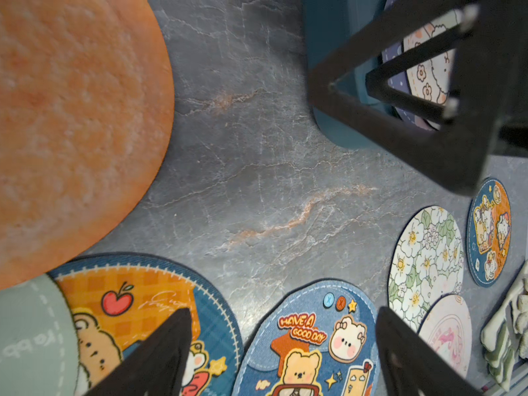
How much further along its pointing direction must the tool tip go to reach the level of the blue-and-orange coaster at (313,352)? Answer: 0.066 m.
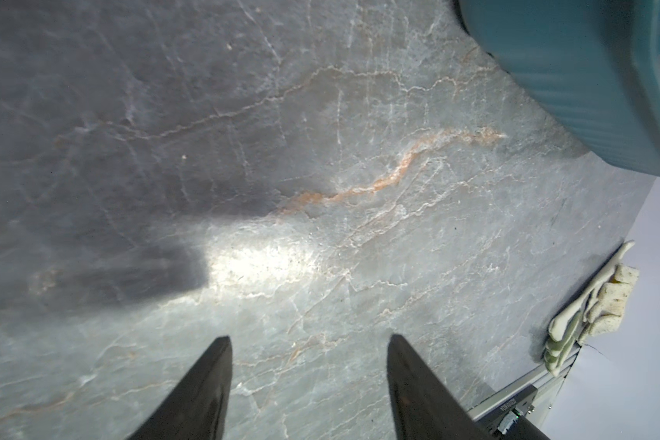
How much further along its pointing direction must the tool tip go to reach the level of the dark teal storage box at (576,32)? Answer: 0.044 m.
